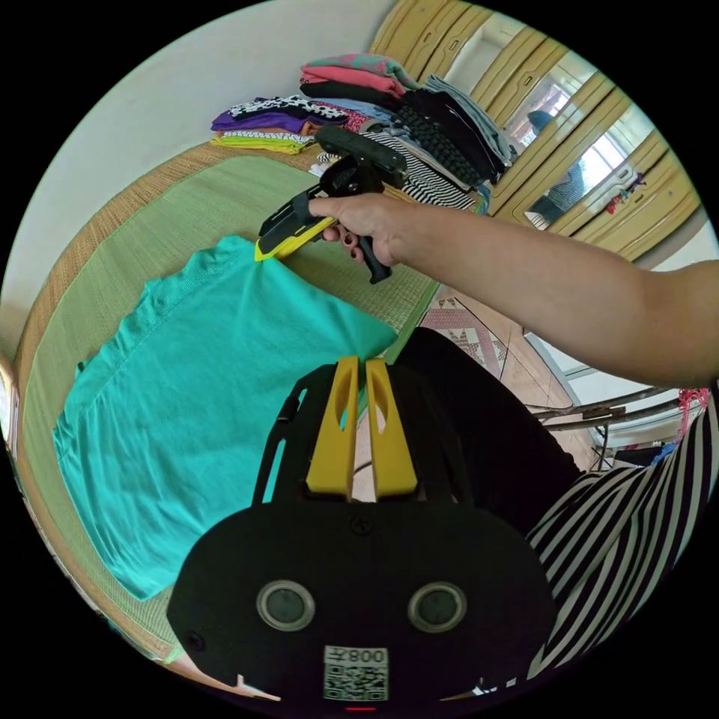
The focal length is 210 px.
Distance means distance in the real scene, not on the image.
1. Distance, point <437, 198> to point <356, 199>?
35.0 cm
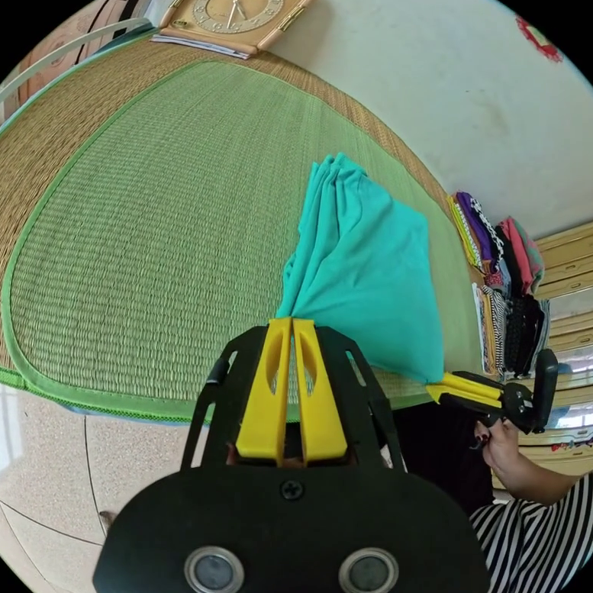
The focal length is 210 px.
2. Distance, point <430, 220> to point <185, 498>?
87.1 cm
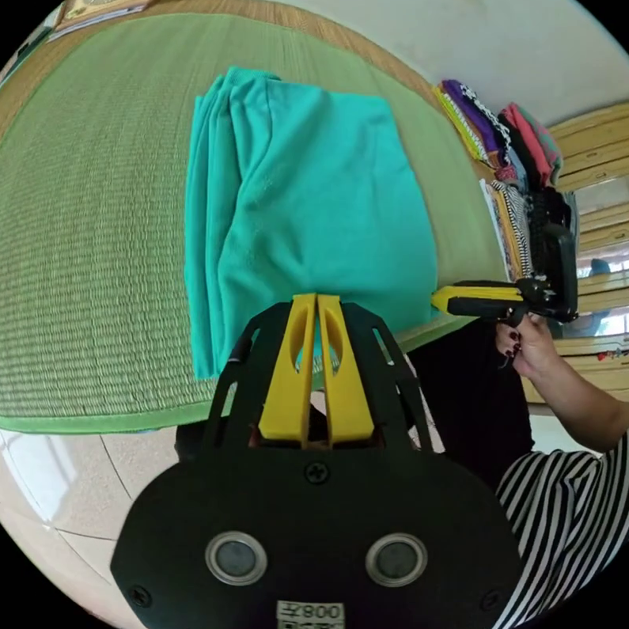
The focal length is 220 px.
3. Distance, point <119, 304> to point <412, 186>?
40.3 cm
